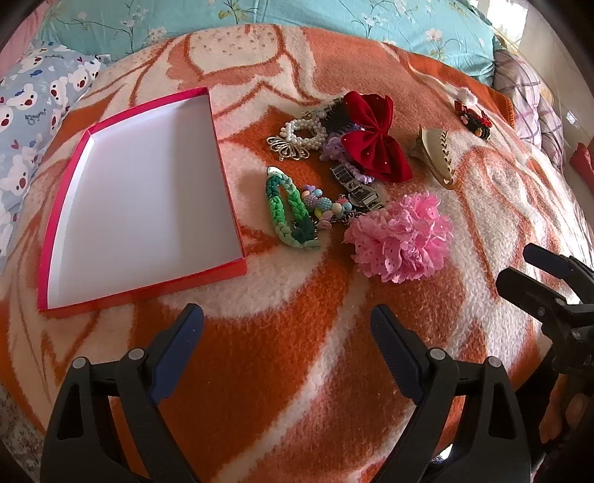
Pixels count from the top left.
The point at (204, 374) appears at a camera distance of 0.135 m.
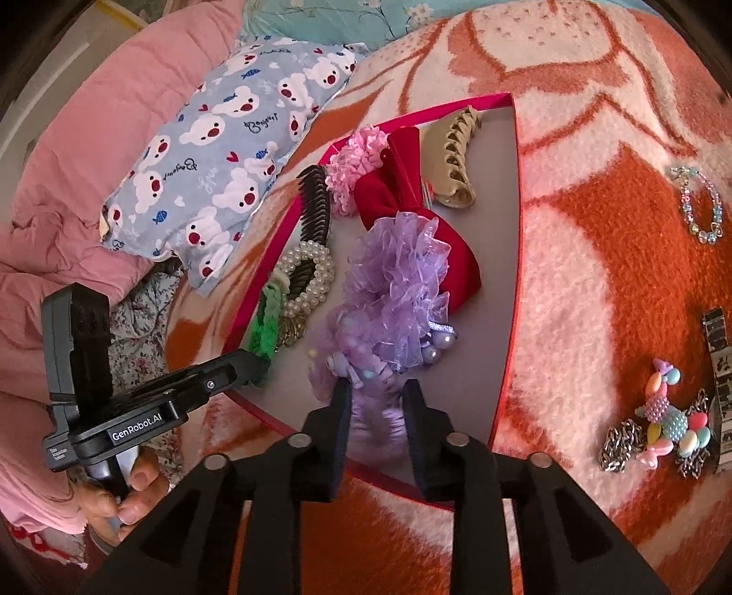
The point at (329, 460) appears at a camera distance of 0.075 m.
